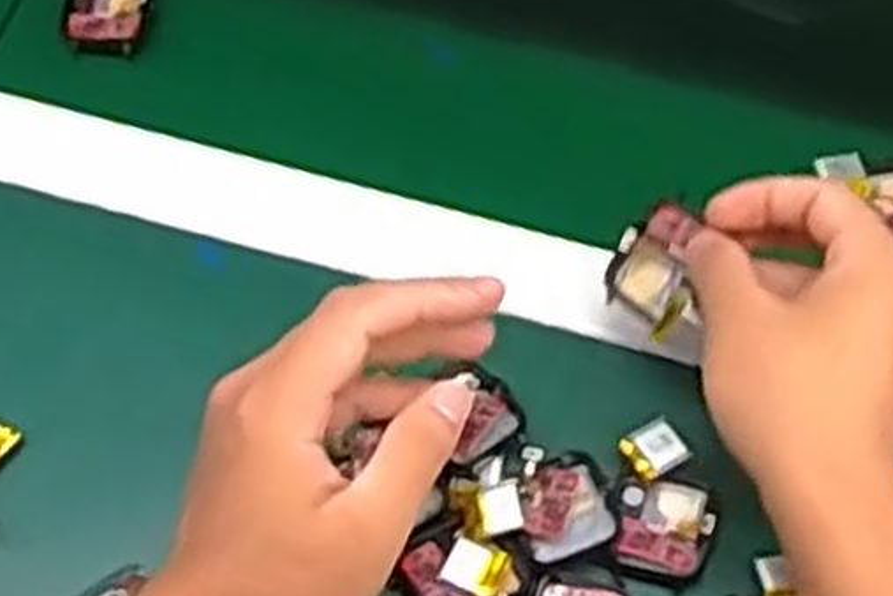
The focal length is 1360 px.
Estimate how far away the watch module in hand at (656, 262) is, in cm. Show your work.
Endpoints: (657, 203), (657, 340)
Actual size ~ 5.0 cm
Size in pixels = 340 - 203 = 137 px
Distance = focal length * actual size / size in pixels = 1360 * 5.0 / 137 = 49.6 cm
